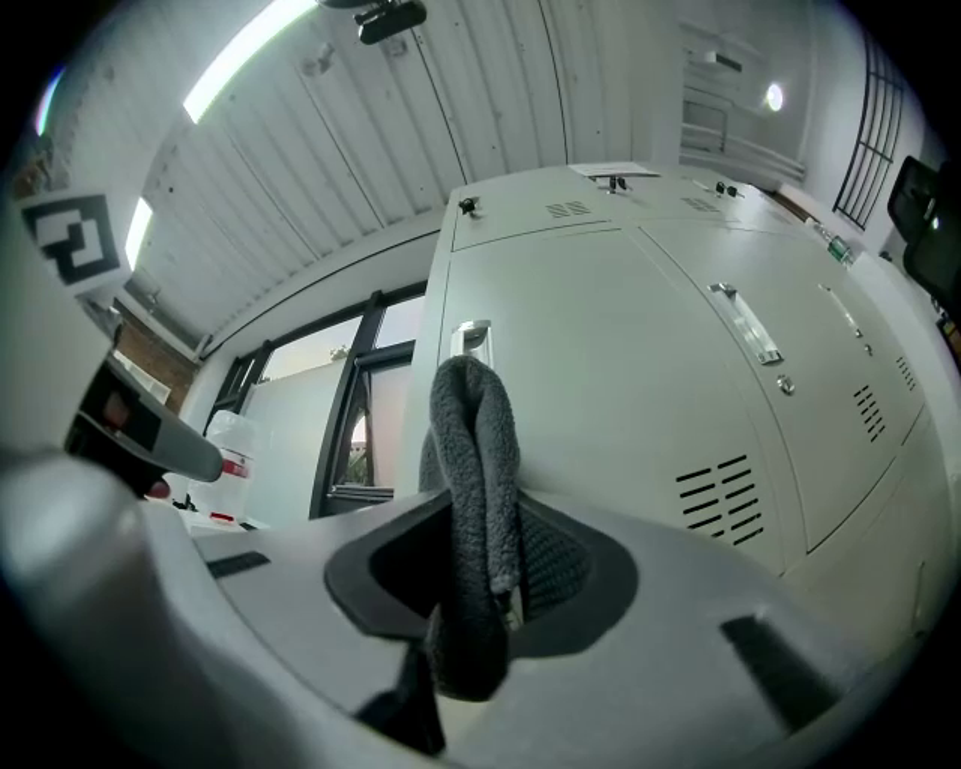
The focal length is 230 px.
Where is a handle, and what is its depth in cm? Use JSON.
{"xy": [472, 340], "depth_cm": 22.4}
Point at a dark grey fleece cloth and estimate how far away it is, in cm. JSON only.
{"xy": [472, 455], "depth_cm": 9.9}
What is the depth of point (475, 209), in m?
0.426
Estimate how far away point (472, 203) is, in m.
0.381
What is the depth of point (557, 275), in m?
0.244
